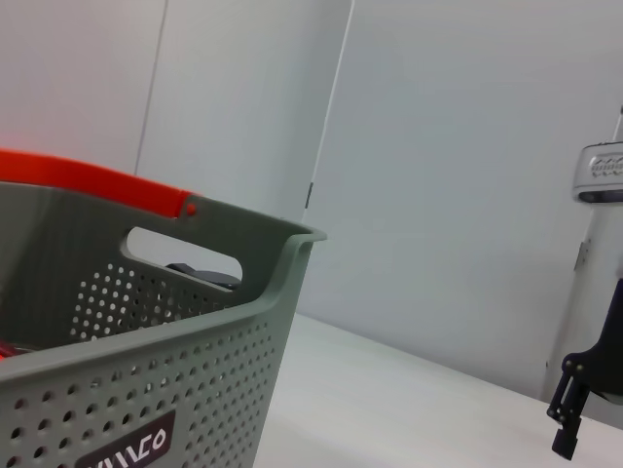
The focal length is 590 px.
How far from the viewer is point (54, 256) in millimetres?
480

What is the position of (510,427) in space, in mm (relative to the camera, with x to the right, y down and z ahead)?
(229, 212, 669)

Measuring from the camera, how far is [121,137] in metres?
0.547

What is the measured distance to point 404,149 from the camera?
87.6cm

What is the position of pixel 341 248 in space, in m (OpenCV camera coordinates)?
(0.056, 0.016, 0.916)

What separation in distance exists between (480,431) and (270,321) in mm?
394

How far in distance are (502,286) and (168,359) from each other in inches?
26.42

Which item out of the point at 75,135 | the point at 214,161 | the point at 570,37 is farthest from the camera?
the point at 570,37

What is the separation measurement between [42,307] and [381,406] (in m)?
0.358

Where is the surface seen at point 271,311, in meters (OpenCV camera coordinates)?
(-0.020, 0.042, 0.340)

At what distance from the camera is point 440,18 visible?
851mm

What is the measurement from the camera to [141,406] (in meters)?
0.246

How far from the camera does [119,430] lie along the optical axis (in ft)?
0.777

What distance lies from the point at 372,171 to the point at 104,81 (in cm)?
47.1

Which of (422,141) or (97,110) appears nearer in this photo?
(97,110)

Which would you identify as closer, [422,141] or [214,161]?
[214,161]

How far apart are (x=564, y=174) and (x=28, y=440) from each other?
0.765 meters

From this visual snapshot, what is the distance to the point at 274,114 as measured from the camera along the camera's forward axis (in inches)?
30.69

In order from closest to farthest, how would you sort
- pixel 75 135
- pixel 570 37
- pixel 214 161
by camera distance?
pixel 75 135 < pixel 214 161 < pixel 570 37

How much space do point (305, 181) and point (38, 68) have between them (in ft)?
1.657

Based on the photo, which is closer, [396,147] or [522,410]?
[522,410]

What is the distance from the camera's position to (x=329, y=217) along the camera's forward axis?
3.021 ft

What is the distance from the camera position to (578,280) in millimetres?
803
